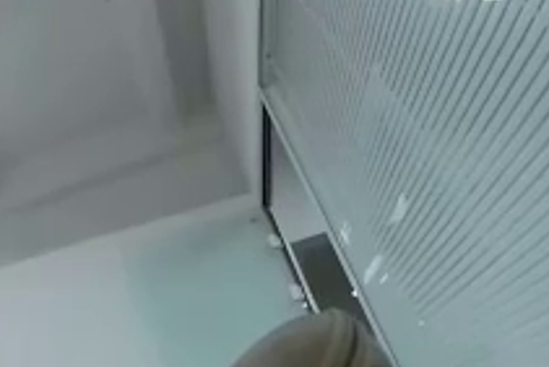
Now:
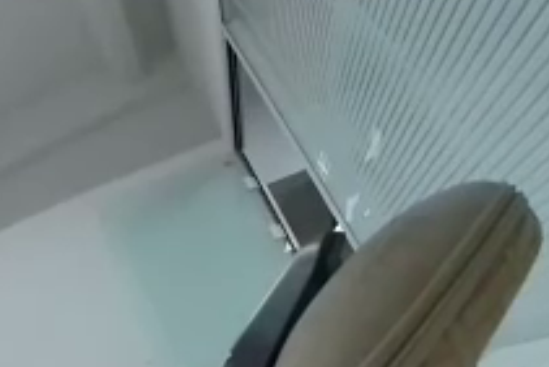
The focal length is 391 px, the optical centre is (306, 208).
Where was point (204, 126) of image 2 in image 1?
[234, 180]
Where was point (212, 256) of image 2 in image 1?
[230, 309]
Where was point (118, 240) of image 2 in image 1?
[140, 284]
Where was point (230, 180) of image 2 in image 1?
[255, 236]
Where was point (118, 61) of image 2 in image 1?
[158, 109]
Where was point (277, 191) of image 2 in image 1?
[299, 251]
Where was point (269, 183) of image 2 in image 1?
[292, 242]
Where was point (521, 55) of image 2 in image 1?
[541, 149]
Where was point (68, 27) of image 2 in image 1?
[114, 72]
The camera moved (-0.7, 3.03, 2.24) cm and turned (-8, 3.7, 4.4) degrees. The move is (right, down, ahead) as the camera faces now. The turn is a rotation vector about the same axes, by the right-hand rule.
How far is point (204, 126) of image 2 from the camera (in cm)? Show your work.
Match in image 1: (234, 180)
Lens distortion: small
Corrected for the turn = (234, 180) rotated by (8, -3.7, -4.4) degrees = (202, 130)
Disparity in y = 130 - 126 = 4 px, too small to triangulate
Depth by eye: about 237.9 cm
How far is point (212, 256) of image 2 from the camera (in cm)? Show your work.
Match in image 1: (230, 309)
Lens distortion: small
Corrected for the turn = (230, 309) rotated by (8, -3.7, -4.4) degrees = (212, 260)
Disparity in y = 260 - 256 = 4 px, too small to triangulate
Depth by eye: about 190.0 cm
